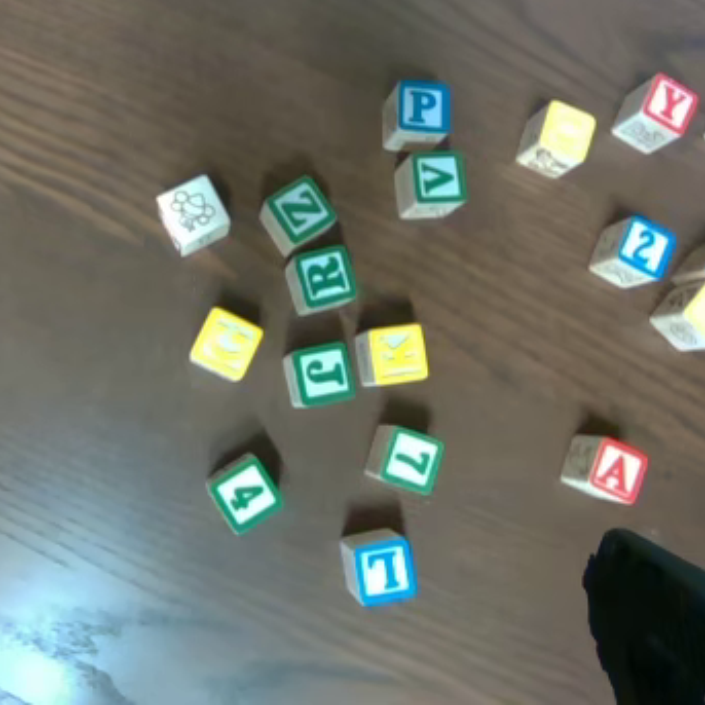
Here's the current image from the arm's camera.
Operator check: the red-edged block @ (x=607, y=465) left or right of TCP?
Right
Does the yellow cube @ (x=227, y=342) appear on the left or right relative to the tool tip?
Left
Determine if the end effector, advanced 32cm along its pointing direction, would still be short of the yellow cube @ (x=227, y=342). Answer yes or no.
No
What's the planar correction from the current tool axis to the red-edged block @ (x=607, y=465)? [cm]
Right by 19.3cm and down by 15.6cm
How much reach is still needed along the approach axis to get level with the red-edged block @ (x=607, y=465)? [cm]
23.1cm
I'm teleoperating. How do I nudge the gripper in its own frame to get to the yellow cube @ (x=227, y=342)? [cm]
Left by 1.8cm, down by 8.6cm and forward by 24.4cm
